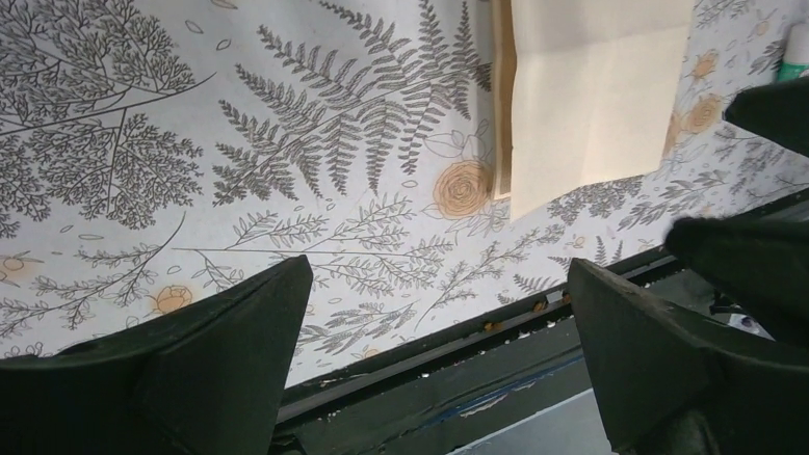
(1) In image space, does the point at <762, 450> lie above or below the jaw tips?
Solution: below
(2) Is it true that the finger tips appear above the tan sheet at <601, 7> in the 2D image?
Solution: no
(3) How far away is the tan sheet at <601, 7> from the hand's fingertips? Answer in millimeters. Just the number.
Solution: 186
